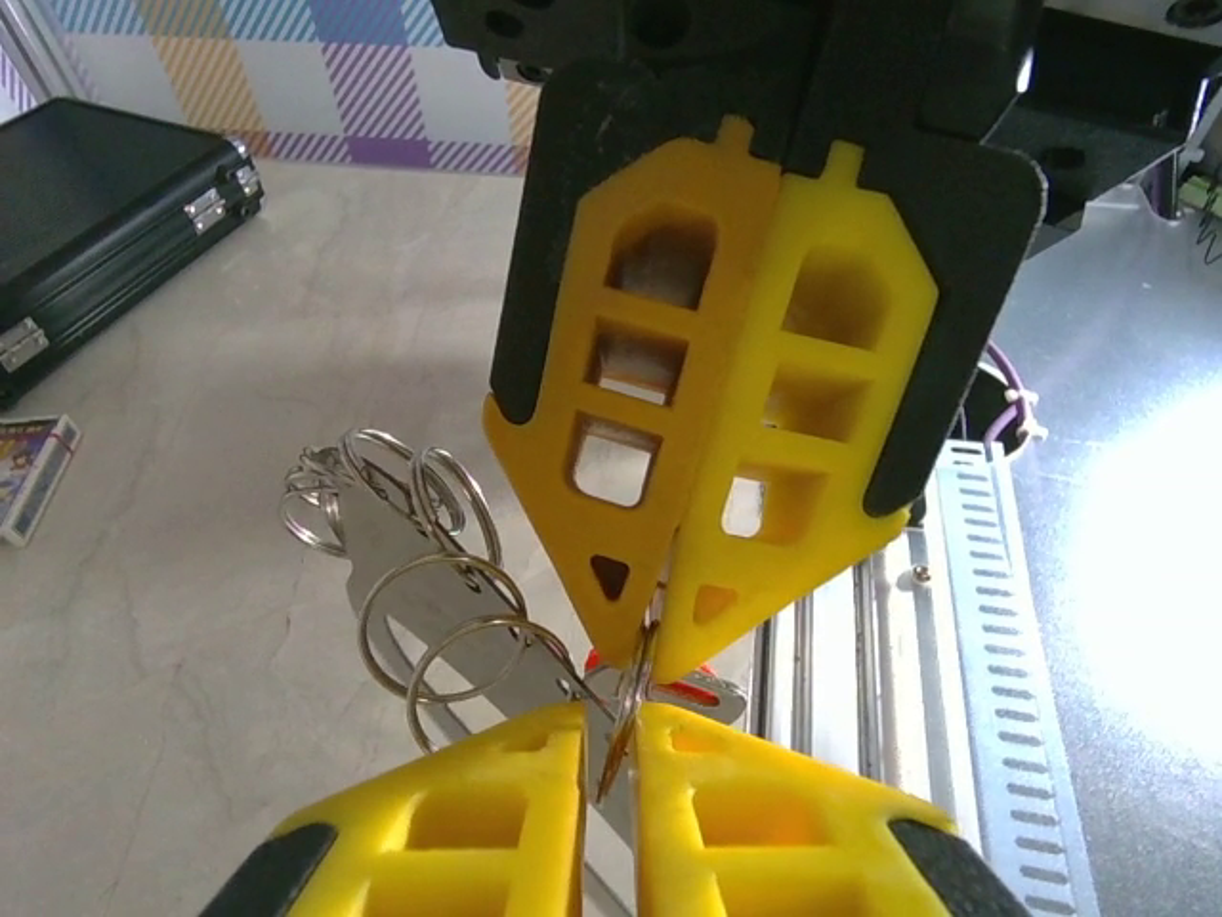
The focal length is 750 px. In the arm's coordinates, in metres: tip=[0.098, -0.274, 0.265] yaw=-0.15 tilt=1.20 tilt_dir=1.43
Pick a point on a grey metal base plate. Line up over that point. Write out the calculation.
Grey metal base plate: pixel (1127, 574)
Where the gripper would land: below the picture
Error right in the picture ~ 0.269 m
Error up in the picture ~ 0.181 m
Picture right, in the arm's axes = (cos(yaw), sin(yaw)) = (cos(-0.15), sin(-0.15)) = (0.989, -0.149)
Picture up, in the arm's axes = (-sin(yaw), cos(yaw)) = (0.149, 0.989)
Move = error right * picture right + error up * picture up = 0.269 * (0.989, -0.149) + 0.181 * (0.149, 0.989) = (0.293, 0.139) m
Target = tip + move = (0.098, -0.274) + (0.293, 0.139) = (0.391, -0.135) m
Distance to move = sqrt(0.293**2 + 0.139**2) = 0.324 m
Lined up already (within 0.02 m)? 0.324 >= 0.02, so no
